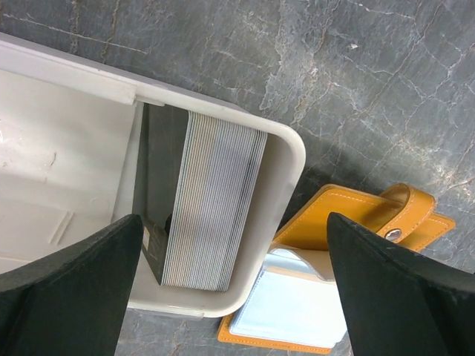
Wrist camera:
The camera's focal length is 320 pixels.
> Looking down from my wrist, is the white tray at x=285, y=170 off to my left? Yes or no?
no
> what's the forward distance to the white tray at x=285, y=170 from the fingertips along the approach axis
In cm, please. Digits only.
0.6
